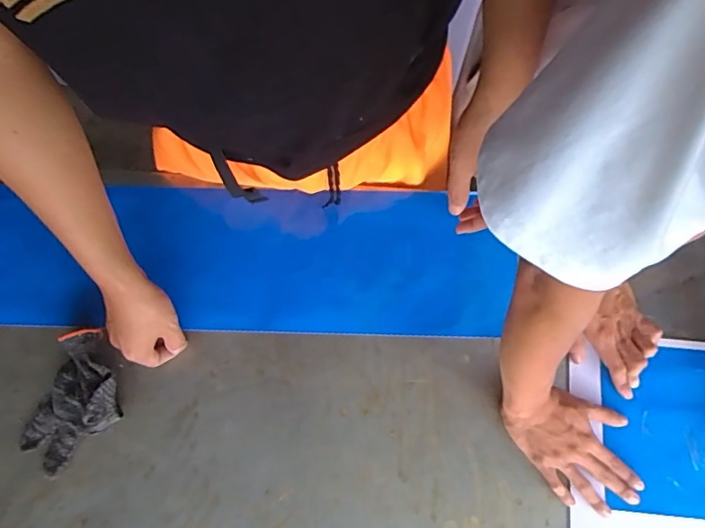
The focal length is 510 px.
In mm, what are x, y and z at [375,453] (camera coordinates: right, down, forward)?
(26, 231, 611)

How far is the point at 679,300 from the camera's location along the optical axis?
0.686 m

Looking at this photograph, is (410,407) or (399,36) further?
(410,407)

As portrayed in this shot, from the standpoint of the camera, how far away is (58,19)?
10.77 inches

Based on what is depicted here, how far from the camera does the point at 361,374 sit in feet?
2.084

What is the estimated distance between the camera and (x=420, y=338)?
0.655 metres

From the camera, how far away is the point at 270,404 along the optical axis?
24.26 inches

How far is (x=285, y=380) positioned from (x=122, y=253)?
24.6 centimetres

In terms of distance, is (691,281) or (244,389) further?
(691,281)

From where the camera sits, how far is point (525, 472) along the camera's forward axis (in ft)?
2.025

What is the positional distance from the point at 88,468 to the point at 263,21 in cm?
53.7

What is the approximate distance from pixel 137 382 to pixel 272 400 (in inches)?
6.84

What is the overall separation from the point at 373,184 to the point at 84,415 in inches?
18.34

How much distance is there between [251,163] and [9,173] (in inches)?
9.41

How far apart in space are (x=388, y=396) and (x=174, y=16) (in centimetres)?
47.1

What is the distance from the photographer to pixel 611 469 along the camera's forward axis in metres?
0.598

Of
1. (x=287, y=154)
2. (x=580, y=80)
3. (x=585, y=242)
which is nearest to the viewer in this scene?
(x=580, y=80)

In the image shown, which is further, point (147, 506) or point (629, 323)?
point (629, 323)

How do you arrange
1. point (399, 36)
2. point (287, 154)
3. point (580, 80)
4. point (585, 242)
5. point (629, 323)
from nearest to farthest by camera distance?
point (580, 80)
point (585, 242)
point (399, 36)
point (287, 154)
point (629, 323)

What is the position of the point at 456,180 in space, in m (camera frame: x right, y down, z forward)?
(0.102, -0.082, 0.529)

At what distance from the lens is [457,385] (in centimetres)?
64.1

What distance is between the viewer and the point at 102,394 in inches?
22.70

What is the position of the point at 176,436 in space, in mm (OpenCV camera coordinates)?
(-215, 212, 599)
